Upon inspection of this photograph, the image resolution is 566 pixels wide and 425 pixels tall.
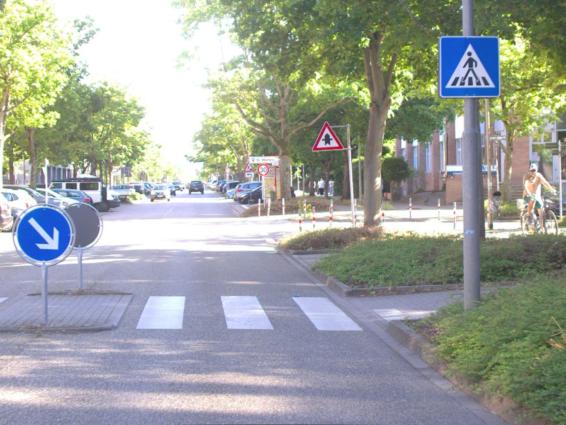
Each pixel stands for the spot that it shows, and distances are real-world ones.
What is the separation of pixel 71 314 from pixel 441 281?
5.80 m

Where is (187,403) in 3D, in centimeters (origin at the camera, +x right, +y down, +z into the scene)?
(-69, 136, 870)

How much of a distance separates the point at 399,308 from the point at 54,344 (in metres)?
5.17

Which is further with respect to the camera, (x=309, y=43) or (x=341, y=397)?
(x=309, y=43)

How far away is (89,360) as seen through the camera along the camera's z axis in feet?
35.5

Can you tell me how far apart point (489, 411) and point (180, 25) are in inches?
2224

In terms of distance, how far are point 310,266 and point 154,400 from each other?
50.6 ft

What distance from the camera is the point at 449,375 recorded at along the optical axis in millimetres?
10291

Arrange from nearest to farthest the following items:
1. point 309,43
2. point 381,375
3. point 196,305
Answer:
point 381,375 < point 196,305 < point 309,43

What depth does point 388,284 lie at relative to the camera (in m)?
17.9

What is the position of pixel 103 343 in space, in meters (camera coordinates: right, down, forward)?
(-1.79, 1.29, 12.06)

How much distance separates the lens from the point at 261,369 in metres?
10.6

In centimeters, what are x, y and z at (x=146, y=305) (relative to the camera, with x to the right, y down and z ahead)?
(-178, 121, 1583)

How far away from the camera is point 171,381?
9.72m

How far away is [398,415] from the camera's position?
842cm

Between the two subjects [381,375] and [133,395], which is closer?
[133,395]

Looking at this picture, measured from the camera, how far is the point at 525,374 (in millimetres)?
8095

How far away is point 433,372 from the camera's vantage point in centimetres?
1056

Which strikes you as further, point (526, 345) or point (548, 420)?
point (526, 345)

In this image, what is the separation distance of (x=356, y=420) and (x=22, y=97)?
4326 centimetres

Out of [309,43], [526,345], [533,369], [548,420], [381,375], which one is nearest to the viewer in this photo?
[548,420]

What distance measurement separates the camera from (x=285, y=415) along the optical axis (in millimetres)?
8328

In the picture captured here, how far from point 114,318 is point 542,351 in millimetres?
6785
